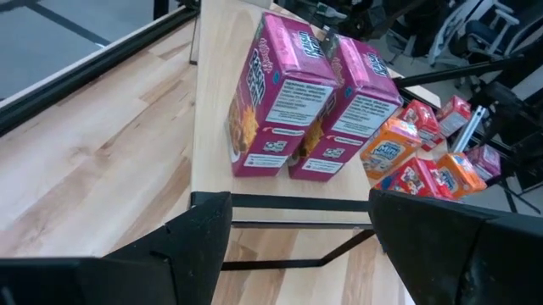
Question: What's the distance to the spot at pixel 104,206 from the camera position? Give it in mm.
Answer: Around 334 millimetres.

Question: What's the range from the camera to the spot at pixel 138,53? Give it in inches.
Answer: Close to 20.1 inches.

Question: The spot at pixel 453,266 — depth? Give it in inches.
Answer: About 2.5 inches.

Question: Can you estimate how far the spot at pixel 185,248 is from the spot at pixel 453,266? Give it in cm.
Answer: Somewhere around 6.3 centimetres.

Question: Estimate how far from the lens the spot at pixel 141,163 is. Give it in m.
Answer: Roughly 0.386 metres.

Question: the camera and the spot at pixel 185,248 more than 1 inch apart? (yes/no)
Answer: yes

